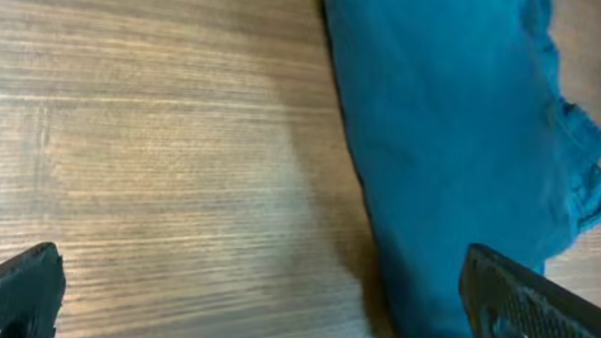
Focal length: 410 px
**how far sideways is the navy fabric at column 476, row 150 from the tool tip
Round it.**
right: 5 inches

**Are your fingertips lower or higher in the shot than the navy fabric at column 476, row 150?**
lower

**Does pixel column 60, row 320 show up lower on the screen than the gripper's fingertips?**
yes

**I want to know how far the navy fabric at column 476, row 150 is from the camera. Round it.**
9 inches

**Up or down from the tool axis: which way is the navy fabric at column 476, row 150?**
down

